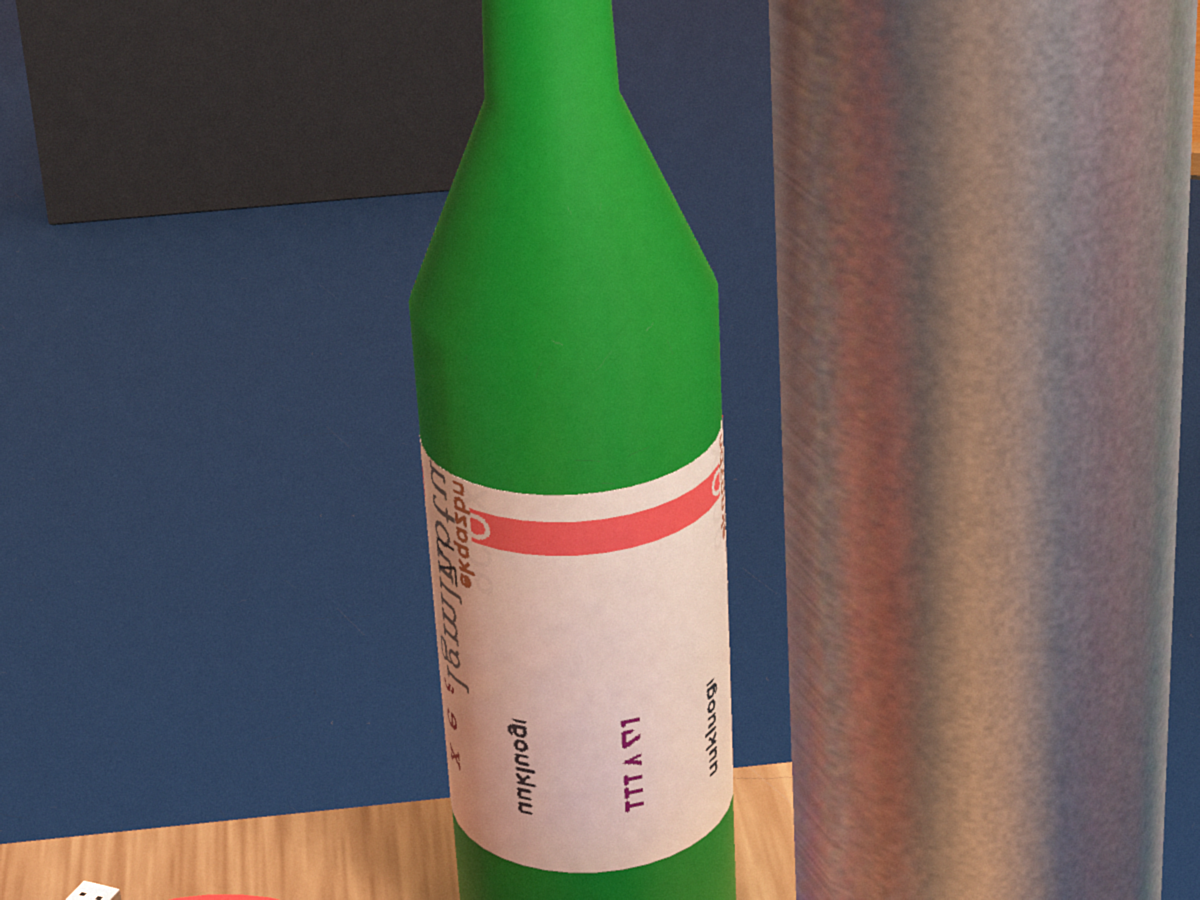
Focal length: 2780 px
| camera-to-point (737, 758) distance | 222 centimetres. |
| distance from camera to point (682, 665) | 70 centimetres. |
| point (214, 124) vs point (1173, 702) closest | Point (1173, 702). |
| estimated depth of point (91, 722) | 231 centimetres. |
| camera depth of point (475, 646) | 70 centimetres. |
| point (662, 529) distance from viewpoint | 68 centimetres. |
